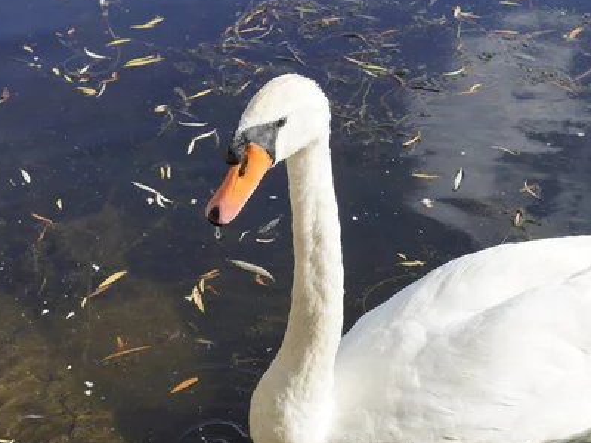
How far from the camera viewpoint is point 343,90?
7686mm

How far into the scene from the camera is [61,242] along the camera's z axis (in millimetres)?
6445

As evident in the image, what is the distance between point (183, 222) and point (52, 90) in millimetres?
2179

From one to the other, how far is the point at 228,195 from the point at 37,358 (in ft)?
8.06

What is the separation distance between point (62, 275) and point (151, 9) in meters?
3.60

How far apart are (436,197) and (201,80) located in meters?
2.39

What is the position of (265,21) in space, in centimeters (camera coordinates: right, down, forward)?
(-27, -179, 865)

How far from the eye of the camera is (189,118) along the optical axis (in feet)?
24.6

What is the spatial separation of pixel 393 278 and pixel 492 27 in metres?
3.42

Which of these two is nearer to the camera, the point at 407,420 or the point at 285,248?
the point at 407,420

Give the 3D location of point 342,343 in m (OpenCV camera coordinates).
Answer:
(0.24, 0.63, 4.97)

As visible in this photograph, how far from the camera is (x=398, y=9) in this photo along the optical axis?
344 inches

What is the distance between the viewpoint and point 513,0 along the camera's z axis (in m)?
8.76

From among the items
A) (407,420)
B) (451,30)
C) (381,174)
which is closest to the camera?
(407,420)

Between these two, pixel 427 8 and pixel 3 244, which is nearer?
pixel 3 244

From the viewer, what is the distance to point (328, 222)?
13.2ft

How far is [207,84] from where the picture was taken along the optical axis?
7843 mm

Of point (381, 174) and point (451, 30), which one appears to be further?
point (451, 30)

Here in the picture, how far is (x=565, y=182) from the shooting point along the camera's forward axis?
6.61 m

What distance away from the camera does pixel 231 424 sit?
5.03 metres

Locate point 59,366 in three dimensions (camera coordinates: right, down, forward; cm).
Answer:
(-134, 83, 551)

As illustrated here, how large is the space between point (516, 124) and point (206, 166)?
2.34m

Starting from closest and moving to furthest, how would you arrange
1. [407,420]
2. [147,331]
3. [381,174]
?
1. [407,420]
2. [147,331]
3. [381,174]
